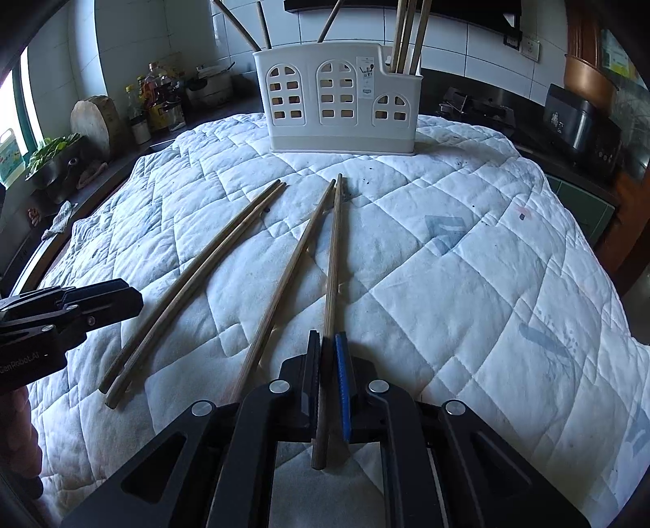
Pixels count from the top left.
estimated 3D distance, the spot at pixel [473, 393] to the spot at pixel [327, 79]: 30.7 cm
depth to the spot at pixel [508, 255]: 16.2 cm
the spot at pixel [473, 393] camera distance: 10.4 cm
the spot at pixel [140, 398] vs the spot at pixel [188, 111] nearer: The spot at pixel [140, 398]
